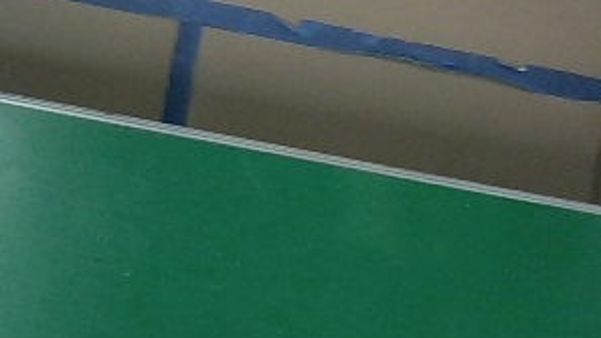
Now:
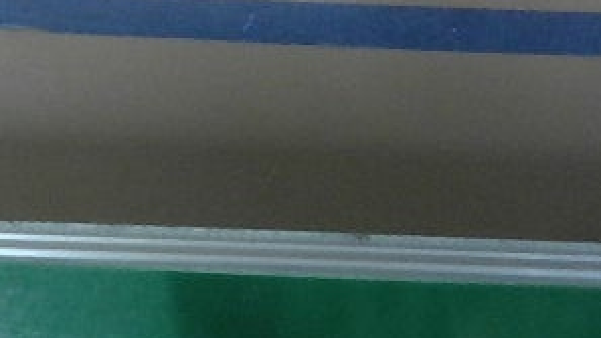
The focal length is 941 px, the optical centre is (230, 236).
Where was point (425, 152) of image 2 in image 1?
[43, 59]
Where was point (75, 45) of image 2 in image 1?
out of view
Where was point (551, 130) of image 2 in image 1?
[119, 57]
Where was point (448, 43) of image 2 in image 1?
out of view
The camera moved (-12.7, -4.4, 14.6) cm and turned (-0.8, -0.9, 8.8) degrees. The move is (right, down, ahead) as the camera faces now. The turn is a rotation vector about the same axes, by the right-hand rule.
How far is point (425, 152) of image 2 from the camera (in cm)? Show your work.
In image 1: (43, 59)
Lens distortion: small
Corrected for the turn = (43, 59) rotated by (0.8, 0.9, -8.8) degrees = (32, 76)
Disparity in x = 32 - 425 = -393 px
Pixels from centre = 32 - 230 = -198 px
Depth = (focal length * move right - pixels from centre * move ahead) / disparity = (941 * (-12.7) - (-198) * 14.6) / (-393) = (-11950.7 - (-2890.8)) / (-393) = -9059.9 / (-393) = 23.1 cm
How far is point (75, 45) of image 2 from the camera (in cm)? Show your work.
In image 1: out of view, so can't triangulate
Depth ~ 22.9 cm
